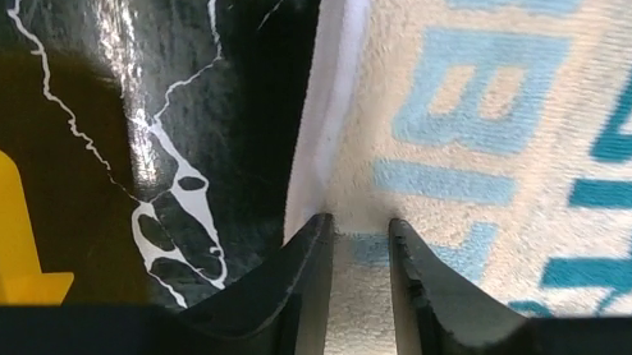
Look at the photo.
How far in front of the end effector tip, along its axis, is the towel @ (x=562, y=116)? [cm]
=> Roughly 2.0 cm.
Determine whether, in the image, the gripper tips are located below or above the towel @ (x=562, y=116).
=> Below.
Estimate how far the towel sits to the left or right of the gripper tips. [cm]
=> 5.7 cm to the right.
